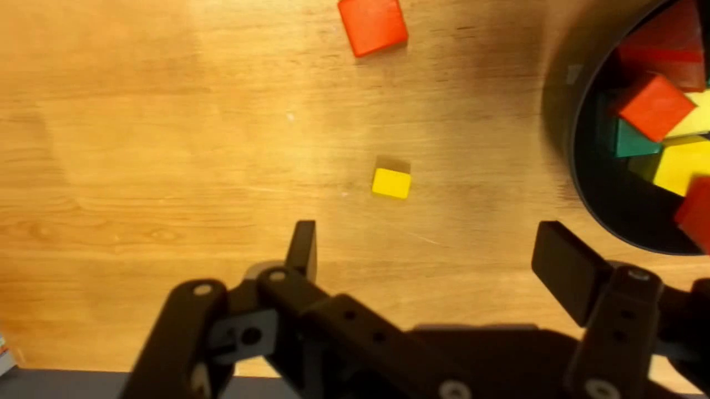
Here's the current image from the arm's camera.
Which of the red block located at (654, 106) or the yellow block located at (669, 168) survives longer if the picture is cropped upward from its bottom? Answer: The red block.
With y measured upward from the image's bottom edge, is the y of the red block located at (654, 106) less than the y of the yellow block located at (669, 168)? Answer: No.
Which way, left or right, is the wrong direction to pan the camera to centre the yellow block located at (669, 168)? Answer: Left.
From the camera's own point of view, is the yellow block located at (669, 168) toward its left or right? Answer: Right.
